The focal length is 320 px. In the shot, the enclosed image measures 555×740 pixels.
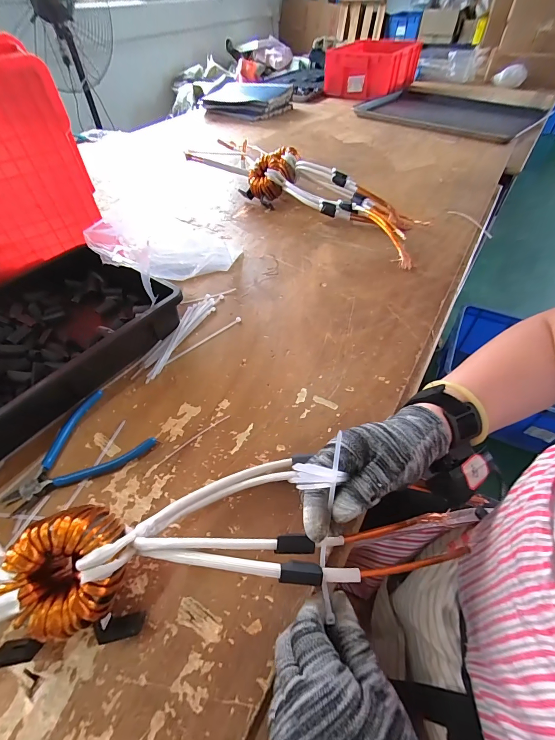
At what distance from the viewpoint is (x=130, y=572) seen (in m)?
0.293

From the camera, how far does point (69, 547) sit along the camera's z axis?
0.241 m

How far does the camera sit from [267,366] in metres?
0.448

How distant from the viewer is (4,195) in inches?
17.79

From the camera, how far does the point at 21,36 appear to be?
1.633 meters

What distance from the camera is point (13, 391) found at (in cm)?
41.1

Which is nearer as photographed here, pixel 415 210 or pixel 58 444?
pixel 58 444

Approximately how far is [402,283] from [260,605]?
501 millimetres

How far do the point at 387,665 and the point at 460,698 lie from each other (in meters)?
0.093

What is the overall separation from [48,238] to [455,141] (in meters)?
1.117

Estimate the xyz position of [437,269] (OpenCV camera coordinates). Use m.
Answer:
(0.283, -0.177, 0.573)

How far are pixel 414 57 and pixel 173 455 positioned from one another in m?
1.790

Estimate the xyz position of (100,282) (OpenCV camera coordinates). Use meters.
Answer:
(-0.304, -0.150, 0.559)

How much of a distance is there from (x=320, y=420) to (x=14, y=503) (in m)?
0.333

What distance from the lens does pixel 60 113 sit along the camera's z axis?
1.430 ft

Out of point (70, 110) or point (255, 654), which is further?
point (70, 110)

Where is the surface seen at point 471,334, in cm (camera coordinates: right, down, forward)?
(76.5, -14.0, 128.0)

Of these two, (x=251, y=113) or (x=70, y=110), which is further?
(x=70, y=110)

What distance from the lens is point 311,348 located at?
0.465 m

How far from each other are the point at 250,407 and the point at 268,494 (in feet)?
0.362

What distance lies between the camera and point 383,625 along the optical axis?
381 millimetres

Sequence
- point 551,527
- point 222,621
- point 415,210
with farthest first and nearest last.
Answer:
point 415,210, point 222,621, point 551,527

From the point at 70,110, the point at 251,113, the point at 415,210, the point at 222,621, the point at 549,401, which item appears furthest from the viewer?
the point at 70,110
